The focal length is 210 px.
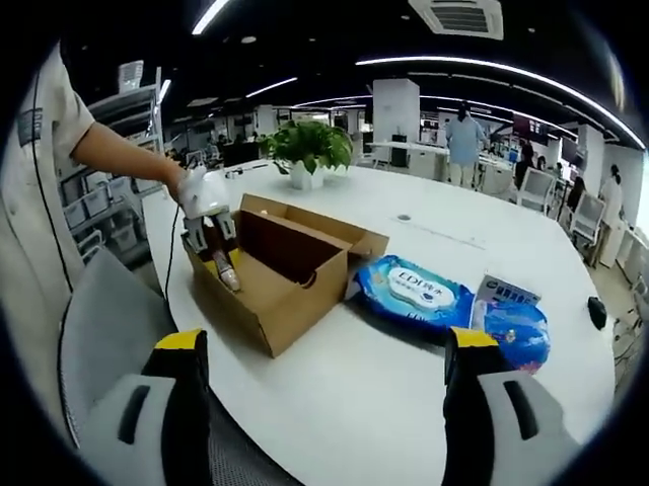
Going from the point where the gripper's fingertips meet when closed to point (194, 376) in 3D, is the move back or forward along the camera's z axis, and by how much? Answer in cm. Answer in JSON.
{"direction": "back", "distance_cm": 6.8}

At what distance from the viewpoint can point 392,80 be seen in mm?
4263

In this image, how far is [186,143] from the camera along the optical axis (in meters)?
4.905

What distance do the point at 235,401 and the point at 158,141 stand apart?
2314mm

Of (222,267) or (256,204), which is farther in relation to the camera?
(256,204)

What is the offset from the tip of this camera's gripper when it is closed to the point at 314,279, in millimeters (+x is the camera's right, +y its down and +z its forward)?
(-24, -6, 125)

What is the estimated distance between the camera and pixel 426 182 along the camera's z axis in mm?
944

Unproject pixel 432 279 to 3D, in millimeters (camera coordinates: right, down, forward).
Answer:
(167, 64, 301)

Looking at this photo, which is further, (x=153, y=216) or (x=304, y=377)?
(x=153, y=216)

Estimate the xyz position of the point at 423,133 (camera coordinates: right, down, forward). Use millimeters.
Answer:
(2655, -2886, 4873)

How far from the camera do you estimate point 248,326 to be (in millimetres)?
237

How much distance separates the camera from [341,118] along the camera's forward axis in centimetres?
552.2

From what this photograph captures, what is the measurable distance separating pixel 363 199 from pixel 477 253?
1.395 feet

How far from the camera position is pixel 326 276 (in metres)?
0.269

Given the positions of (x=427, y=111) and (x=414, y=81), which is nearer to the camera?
(x=414, y=81)

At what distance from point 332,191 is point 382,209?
9.81 inches

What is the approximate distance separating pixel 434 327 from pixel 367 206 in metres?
0.501

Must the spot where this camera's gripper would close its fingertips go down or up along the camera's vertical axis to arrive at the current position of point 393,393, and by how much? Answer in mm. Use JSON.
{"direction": "down", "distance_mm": 120}

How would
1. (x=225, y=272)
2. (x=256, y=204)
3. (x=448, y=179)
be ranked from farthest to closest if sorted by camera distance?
(x=448, y=179)
(x=256, y=204)
(x=225, y=272)

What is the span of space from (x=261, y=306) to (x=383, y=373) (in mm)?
208

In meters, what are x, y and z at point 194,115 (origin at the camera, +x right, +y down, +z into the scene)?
(-3.942, -3.691, 4.711)

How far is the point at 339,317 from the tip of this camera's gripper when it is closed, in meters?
0.181

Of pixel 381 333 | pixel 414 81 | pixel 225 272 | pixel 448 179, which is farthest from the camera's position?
pixel 414 81

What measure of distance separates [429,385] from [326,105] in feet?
21.501

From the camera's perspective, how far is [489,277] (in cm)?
25.8

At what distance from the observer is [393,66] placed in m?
3.599

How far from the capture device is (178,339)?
81mm
